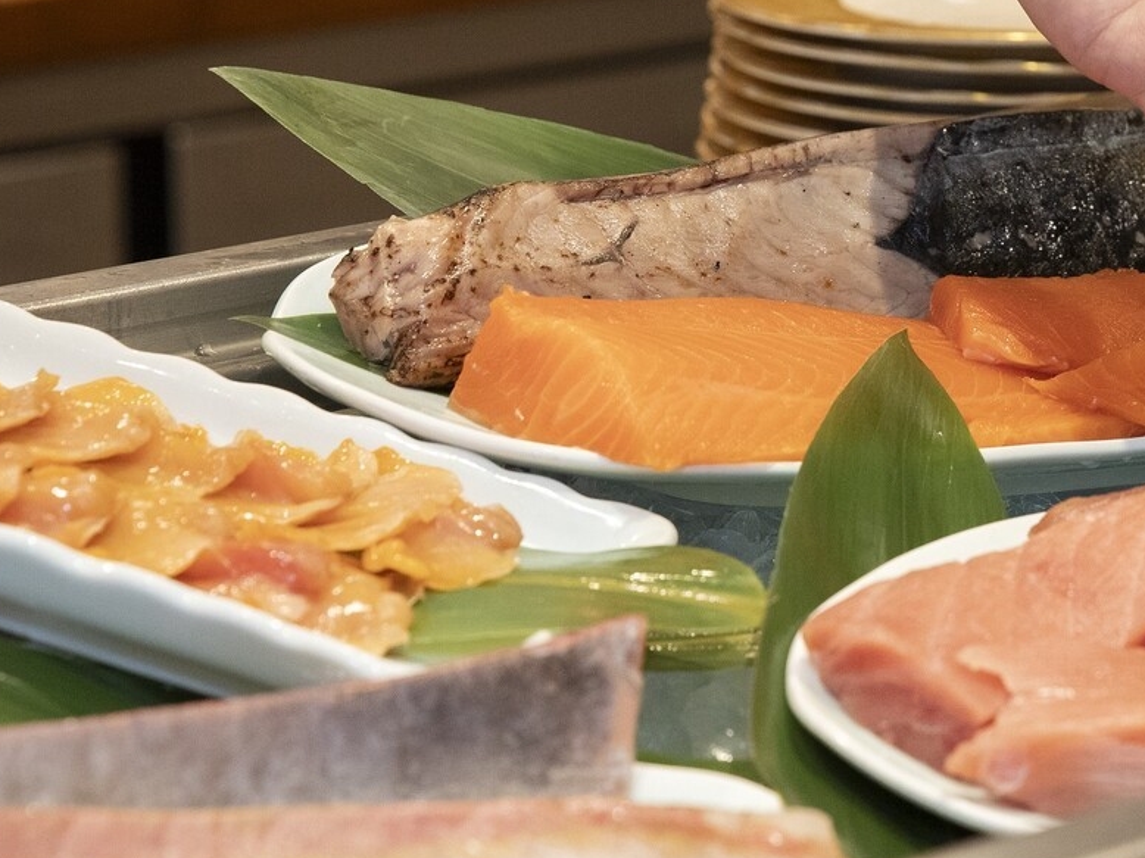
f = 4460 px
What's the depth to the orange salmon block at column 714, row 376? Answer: 45.3in
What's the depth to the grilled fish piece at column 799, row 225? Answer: 48.2in
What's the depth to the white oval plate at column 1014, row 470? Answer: 45.2in
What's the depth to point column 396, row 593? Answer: 40.2in
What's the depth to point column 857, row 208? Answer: 48.5in
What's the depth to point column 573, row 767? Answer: 36.5in
